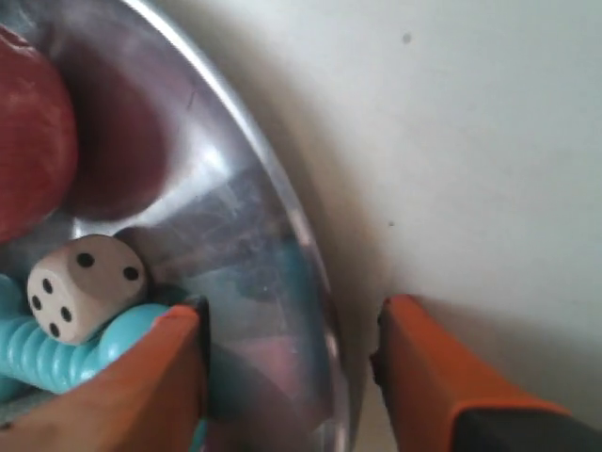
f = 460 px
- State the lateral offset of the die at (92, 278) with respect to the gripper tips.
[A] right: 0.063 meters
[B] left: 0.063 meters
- B
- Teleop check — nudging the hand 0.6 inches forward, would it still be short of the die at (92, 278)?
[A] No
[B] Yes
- B
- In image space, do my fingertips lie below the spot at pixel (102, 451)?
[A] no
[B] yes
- A
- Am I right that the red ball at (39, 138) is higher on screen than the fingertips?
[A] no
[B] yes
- B
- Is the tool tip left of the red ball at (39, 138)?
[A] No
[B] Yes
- A
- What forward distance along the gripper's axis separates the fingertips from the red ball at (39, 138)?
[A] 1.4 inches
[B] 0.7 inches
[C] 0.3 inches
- A
